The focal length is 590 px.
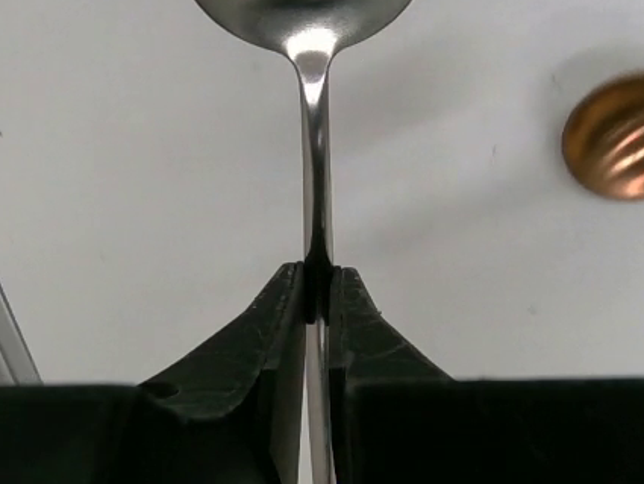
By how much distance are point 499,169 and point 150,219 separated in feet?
0.623

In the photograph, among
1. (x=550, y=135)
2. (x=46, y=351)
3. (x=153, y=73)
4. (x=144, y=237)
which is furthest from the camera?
(x=46, y=351)

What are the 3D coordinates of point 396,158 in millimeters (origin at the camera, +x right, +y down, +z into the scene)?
(32, -36, 253)

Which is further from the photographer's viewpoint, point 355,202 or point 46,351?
point 46,351

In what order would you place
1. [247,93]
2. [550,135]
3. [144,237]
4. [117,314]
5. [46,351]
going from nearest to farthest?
[550,135] → [247,93] → [144,237] → [117,314] → [46,351]

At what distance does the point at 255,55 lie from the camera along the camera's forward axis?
10.67 inches

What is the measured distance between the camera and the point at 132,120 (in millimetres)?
315

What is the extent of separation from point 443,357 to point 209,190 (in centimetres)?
14.1

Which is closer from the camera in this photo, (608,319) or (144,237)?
(608,319)

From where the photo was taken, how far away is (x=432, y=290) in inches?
10.32

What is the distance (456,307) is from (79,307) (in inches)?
9.43

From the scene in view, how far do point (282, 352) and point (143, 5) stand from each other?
0.840ft

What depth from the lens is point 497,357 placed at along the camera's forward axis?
0.256 metres

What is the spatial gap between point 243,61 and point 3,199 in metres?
0.206

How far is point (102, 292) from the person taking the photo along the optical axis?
0.361 meters

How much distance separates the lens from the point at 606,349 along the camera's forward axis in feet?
0.769

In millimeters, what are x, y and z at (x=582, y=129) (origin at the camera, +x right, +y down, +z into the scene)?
(89, -38, 198)

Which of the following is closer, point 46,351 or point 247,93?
point 247,93

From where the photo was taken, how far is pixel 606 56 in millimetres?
206

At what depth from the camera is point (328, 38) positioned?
134 millimetres

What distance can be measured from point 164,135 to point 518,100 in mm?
179

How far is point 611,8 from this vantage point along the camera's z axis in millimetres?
201

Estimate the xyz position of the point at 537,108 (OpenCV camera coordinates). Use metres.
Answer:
(0.082, -0.051, 0.222)
